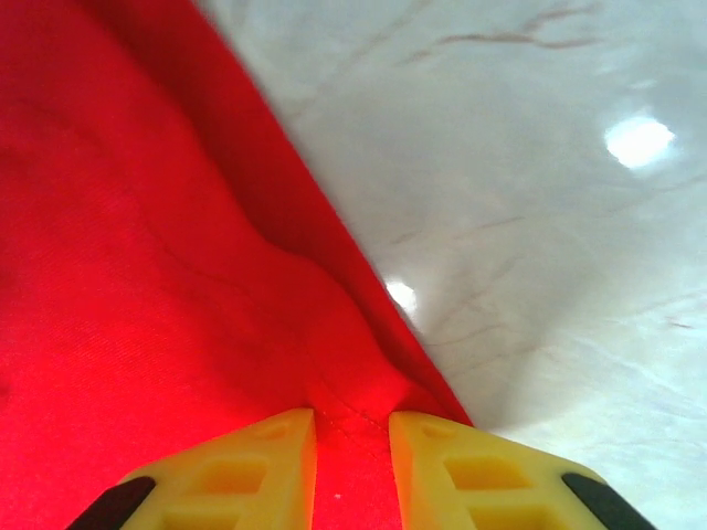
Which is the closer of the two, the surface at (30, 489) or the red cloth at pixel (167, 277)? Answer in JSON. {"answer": "red cloth at pixel (167, 277)"}
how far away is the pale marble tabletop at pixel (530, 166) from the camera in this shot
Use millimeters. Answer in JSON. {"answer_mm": 58}
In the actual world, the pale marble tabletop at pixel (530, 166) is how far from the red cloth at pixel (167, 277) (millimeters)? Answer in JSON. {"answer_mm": 61}
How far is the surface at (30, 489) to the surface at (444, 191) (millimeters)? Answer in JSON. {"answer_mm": 124}
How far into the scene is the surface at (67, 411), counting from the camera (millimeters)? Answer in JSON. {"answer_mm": 94}
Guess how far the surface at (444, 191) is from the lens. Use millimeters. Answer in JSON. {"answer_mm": 62}
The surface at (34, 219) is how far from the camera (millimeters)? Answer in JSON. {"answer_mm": 71}
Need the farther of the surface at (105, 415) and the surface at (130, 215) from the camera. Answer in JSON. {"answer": "surface at (105, 415)"}
